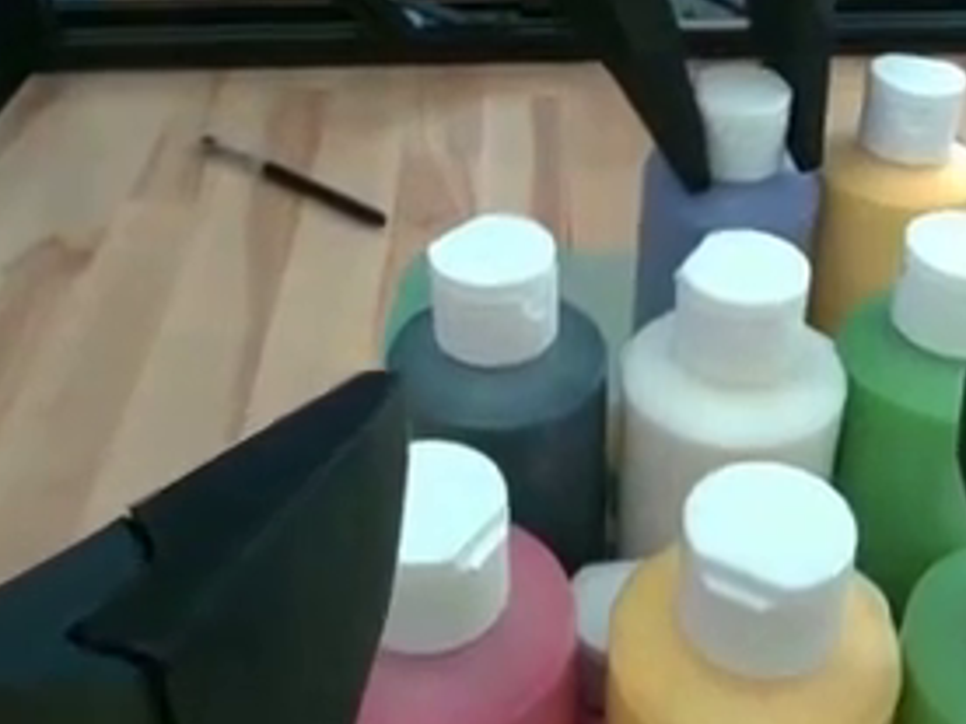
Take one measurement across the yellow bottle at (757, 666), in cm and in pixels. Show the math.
Actual span ≈ 4.8 cm
Opposite edges: (607, 666), (901, 666)
Span in the image = 901 − 607 = 294 px
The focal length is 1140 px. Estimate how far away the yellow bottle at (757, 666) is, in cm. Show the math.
Distance from the camera = focal length × actual span ÷ span in the image = 1140 × 4.8 ÷ 294 = 18.6 cm
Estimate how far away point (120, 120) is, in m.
0.637
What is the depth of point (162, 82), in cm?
67.7
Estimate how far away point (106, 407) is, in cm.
43.8
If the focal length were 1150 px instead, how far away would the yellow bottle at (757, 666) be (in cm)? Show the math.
Distance from the camera = focal length × actual span ÷ span in the image = 1150 × 4.8 ÷ 294 = 18.8 cm
